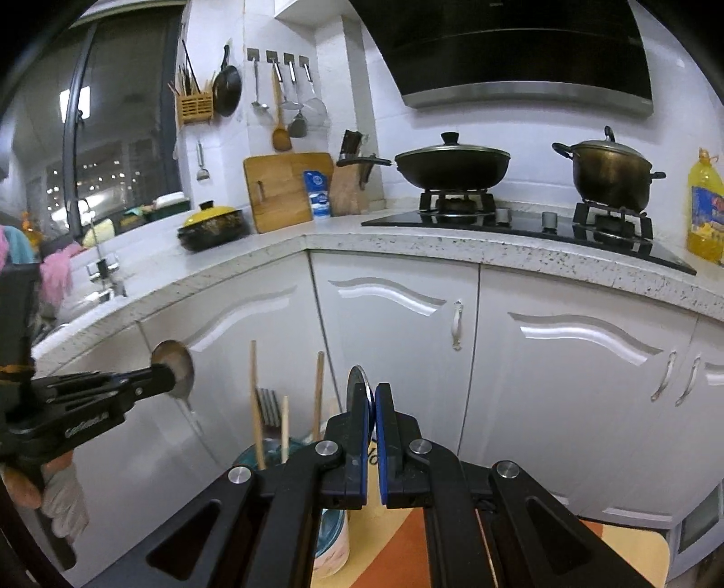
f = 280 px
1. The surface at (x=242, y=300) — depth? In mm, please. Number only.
608
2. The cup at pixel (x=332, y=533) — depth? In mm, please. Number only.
180
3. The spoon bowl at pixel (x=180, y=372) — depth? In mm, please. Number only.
189
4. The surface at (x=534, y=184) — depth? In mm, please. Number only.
752
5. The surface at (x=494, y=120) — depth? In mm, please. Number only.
721
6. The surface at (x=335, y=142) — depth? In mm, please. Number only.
1005
